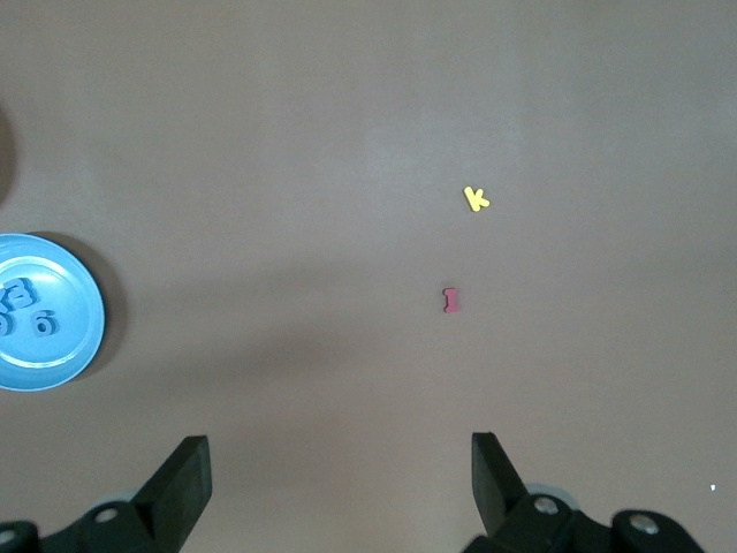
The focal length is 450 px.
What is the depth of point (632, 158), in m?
0.57
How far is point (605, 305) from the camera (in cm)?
60.2
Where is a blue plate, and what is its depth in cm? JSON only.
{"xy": [52, 311], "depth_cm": 56.2}
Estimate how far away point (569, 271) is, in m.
0.59
